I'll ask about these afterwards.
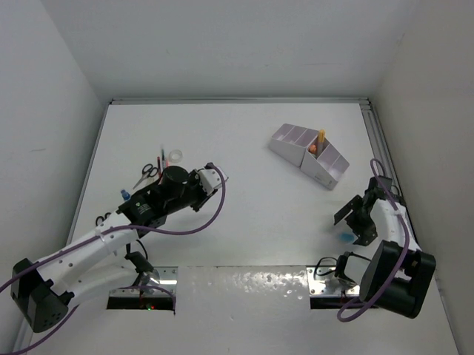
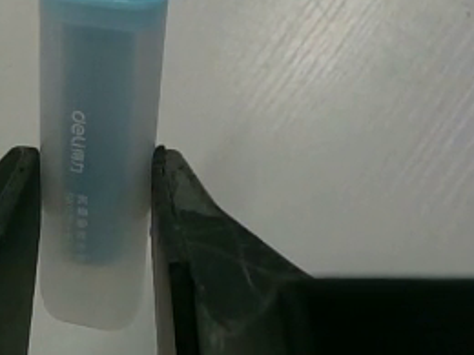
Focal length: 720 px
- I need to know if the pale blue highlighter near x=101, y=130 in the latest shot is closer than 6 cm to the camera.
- No.
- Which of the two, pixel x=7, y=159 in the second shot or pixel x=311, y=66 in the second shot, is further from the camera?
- Pixel x=311, y=66 in the second shot.
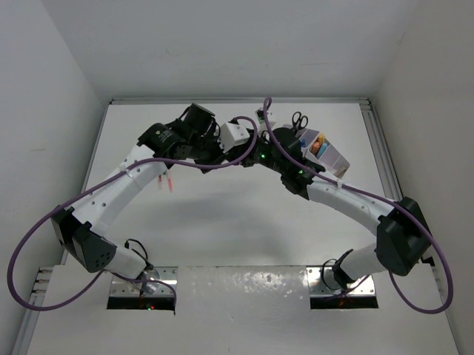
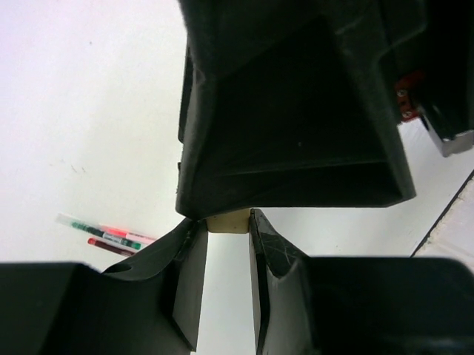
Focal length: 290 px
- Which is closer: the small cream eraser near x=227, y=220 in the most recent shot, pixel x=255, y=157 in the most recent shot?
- Pixel x=255, y=157 in the most recent shot.
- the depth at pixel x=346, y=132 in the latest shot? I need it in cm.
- 6.9 cm.
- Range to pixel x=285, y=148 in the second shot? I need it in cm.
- 32.2 cm.
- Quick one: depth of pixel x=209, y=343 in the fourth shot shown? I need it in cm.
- 45.5 cm.
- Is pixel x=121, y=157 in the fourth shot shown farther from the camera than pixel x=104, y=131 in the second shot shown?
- Yes.
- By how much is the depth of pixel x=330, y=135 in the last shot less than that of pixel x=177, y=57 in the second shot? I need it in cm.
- 25.5 cm.
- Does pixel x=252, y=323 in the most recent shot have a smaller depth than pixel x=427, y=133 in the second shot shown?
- No.
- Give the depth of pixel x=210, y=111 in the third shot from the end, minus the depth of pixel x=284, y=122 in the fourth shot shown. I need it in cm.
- 25.4 cm.
